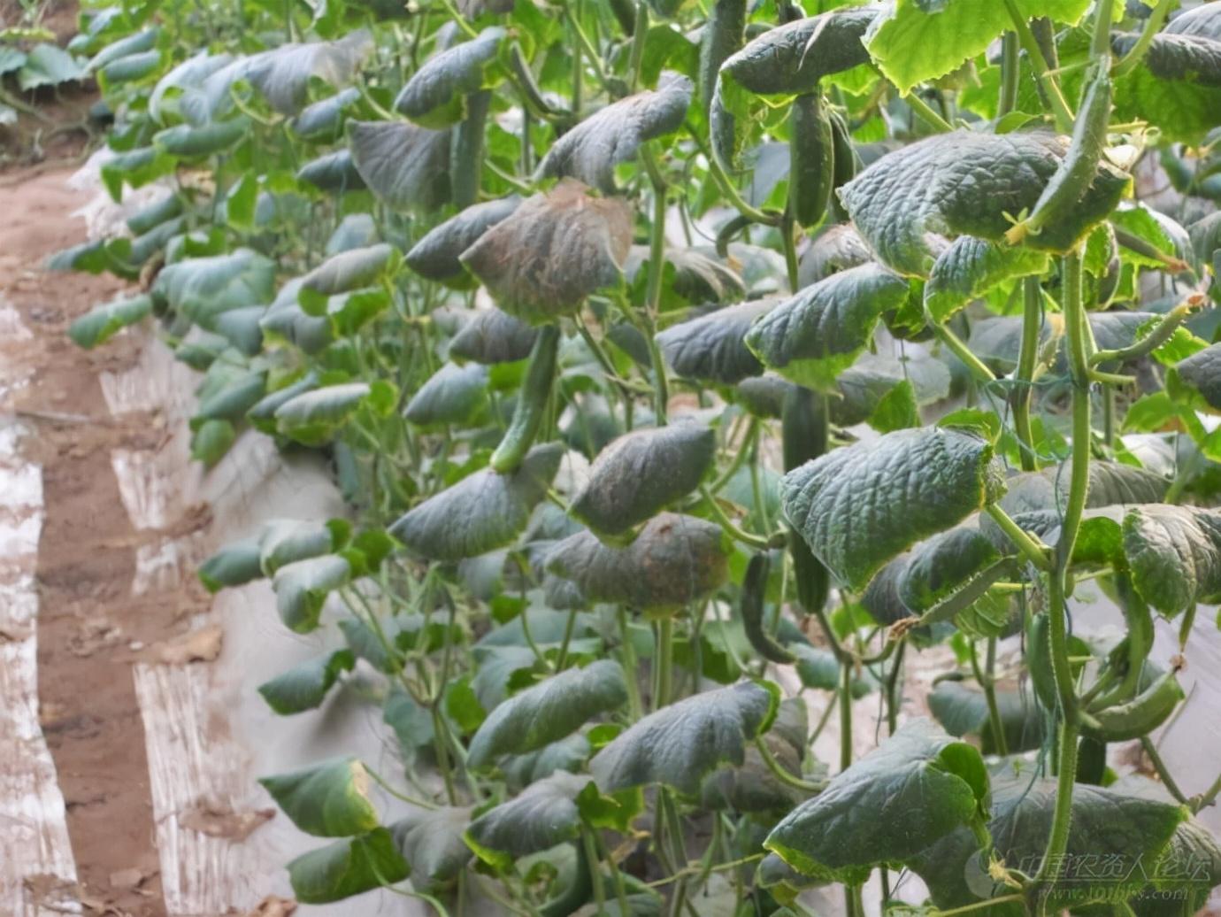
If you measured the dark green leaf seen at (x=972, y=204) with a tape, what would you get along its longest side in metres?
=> 0.16 metres
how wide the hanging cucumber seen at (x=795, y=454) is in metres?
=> 0.03 metres
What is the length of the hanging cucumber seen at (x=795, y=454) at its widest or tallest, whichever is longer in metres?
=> 0.18 metres
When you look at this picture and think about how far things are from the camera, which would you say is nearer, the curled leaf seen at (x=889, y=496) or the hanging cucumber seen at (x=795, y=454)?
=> the curled leaf
